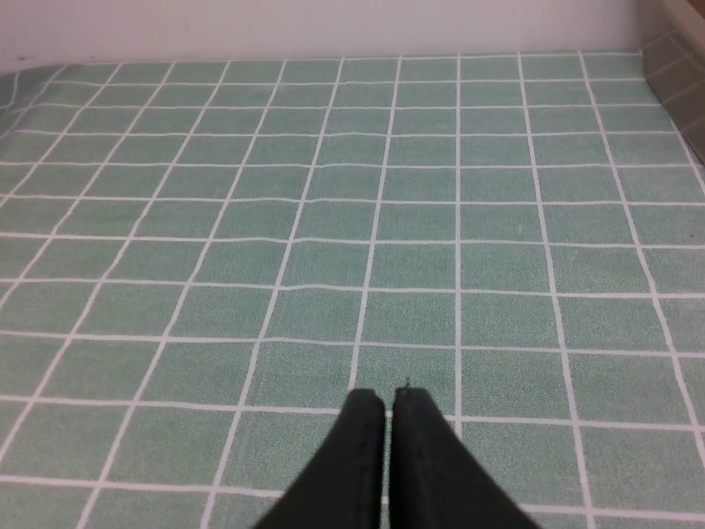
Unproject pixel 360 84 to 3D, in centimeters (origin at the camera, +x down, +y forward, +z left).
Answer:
(-13.7, 50.8, -0.6)

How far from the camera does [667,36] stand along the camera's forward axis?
16.24 inches

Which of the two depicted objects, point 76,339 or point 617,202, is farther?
point 617,202

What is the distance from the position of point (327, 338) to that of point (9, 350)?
152 millimetres

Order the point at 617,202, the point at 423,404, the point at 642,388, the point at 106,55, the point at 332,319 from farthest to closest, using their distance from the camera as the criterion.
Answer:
the point at 106,55 → the point at 617,202 → the point at 332,319 → the point at 642,388 → the point at 423,404

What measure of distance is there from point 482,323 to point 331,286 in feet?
0.262

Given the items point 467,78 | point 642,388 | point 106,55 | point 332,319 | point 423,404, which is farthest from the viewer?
point 106,55

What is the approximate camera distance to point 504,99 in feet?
1.566

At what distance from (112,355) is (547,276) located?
0.217 metres

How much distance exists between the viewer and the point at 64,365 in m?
0.314

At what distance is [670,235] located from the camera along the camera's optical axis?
1.165ft

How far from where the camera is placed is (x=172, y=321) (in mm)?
331

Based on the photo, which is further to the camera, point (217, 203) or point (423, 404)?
point (217, 203)

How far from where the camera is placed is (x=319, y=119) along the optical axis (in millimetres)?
473

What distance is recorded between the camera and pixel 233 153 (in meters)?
0.445

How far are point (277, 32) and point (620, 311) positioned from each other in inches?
14.63

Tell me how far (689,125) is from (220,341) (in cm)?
30.7

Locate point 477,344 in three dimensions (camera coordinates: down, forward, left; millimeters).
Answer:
(37, 306, -58)

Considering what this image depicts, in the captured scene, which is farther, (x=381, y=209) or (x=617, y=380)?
(x=381, y=209)

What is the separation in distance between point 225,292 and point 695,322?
0.229 meters

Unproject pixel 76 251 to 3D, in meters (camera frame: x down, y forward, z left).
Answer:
(-0.007, 0.377, 0.154)

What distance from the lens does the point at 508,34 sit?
0.534m

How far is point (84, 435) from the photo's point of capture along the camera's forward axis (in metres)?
0.284
